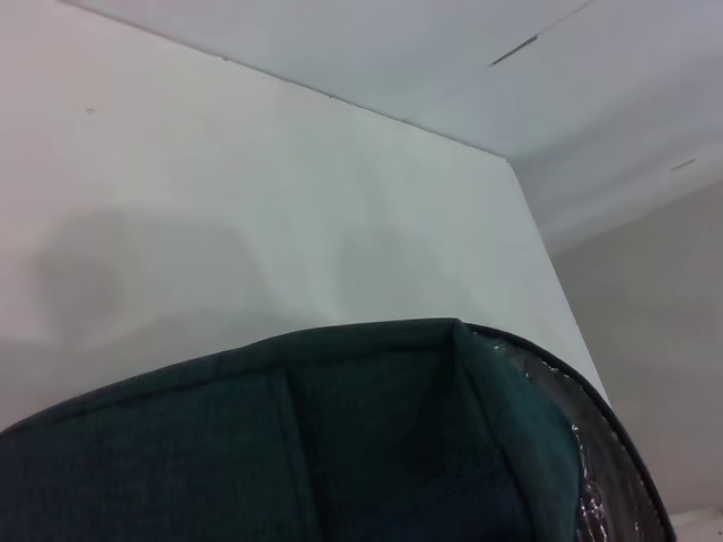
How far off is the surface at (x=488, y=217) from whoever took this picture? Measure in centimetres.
~76.4 cm
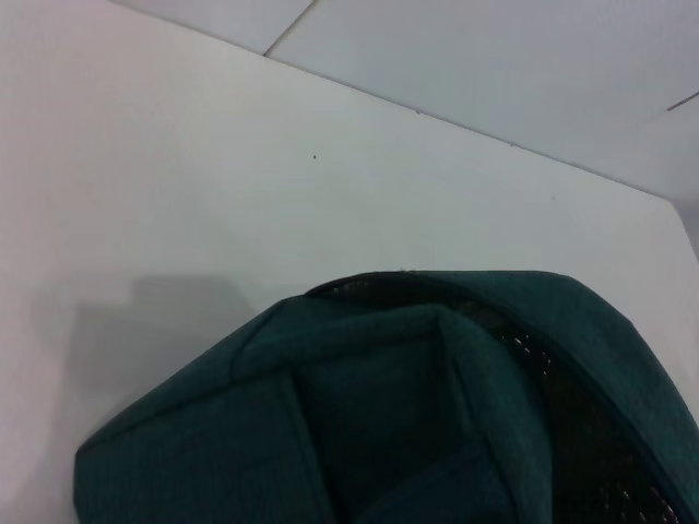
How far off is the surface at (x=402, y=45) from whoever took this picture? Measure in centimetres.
~45.2 cm
